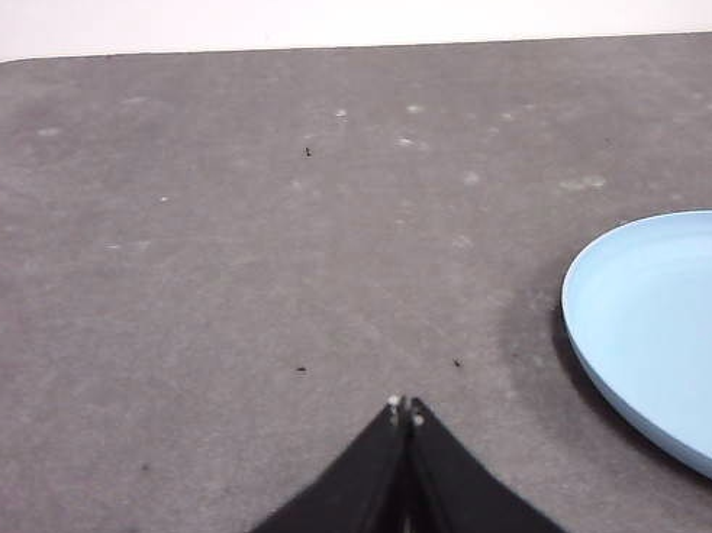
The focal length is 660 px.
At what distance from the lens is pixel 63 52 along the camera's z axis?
0.716 m

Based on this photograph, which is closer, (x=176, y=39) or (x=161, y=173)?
(x=161, y=173)

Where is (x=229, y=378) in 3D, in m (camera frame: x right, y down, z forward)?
(-0.057, 0.051, 0.300)

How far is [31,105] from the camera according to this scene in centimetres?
60.3

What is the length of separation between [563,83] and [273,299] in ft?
1.290

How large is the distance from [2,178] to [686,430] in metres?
0.459

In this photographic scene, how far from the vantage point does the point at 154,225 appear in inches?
16.45

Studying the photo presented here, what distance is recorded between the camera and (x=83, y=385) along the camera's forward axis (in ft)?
0.991

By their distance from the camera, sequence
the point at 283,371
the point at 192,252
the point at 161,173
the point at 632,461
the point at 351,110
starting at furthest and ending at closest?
the point at 351,110
the point at 161,173
the point at 192,252
the point at 283,371
the point at 632,461

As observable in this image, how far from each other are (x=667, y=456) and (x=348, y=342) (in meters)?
0.148

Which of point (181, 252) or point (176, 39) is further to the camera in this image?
point (176, 39)

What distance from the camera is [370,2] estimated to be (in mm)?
693

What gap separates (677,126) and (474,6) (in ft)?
0.915

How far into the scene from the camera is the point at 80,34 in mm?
706

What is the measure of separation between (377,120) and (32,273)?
0.285m

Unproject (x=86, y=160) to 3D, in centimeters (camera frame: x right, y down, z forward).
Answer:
(-19.6, -7.8, 50.3)

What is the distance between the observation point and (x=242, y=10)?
69.6cm

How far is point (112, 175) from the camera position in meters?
0.480

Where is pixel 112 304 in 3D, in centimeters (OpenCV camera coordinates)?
(-12.5, 2.0, 35.1)

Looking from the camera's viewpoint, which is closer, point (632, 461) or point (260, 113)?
point (632, 461)

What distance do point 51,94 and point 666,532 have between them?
23.85 inches

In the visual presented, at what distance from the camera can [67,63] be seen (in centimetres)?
70.0

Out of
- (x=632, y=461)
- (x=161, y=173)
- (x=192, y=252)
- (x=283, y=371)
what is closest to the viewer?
(x=632, y=461)
